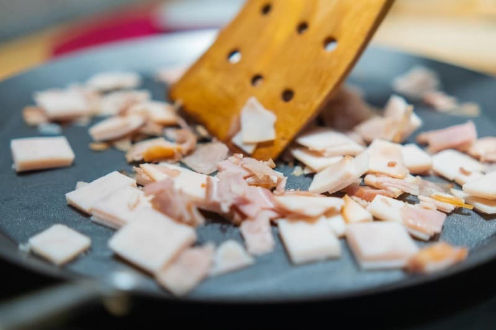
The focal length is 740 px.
The estimated width of the pink ham slice @ column 151, row 240 is 2.6 centimetres.
The range from the camera to the pink ham slice @ column 151, row 240 is 28.6 centimetres.
